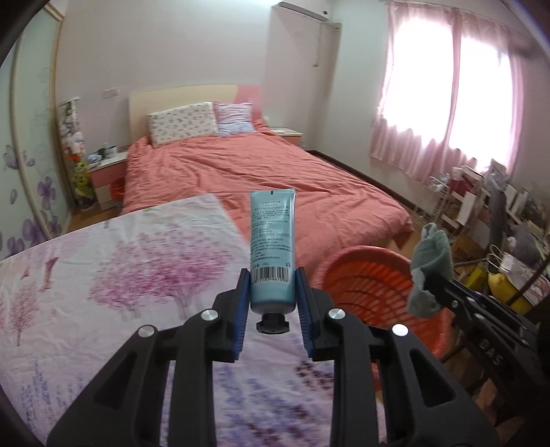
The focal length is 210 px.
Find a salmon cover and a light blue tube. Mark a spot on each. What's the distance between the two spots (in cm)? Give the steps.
Salmon cover: at (275, 172), depth ≈ 131.9 cm
Light blue tube: at (272, 241), depth ≈ 13.1 cm
Offset in the image plane ≈ 34.2 cm
Depth offset = 131.9 - 13.1 = 118.8 cm
Distance = sqrt(offset in the image plane^2 + depth offset^2) = sqrt(34.2^2 + 118.8^2) = 123.6 cm
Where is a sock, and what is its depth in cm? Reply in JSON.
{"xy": [430, 268], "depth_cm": 13.4}
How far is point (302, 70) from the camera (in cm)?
228.5
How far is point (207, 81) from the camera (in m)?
1.806
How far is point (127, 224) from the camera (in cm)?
38.0
